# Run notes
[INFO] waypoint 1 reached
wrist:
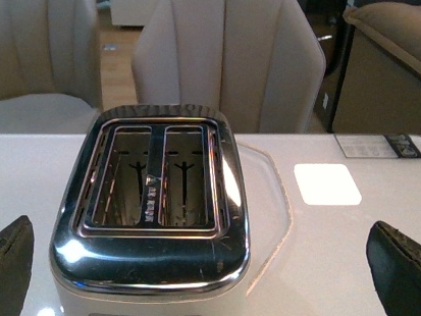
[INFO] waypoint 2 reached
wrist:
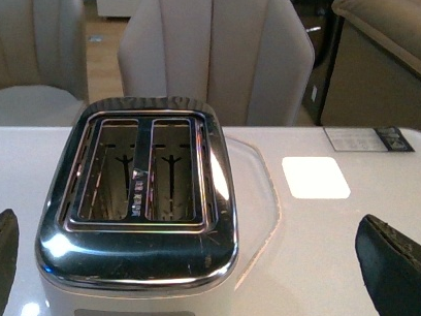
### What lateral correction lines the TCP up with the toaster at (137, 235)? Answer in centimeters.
1.9 cm left

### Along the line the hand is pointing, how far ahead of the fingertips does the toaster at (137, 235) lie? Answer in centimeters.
Approx. 14.3 cm

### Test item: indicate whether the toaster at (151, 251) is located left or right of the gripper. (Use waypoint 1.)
Left

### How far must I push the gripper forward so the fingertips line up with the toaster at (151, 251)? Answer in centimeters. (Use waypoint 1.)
Approx. 13.3 cm

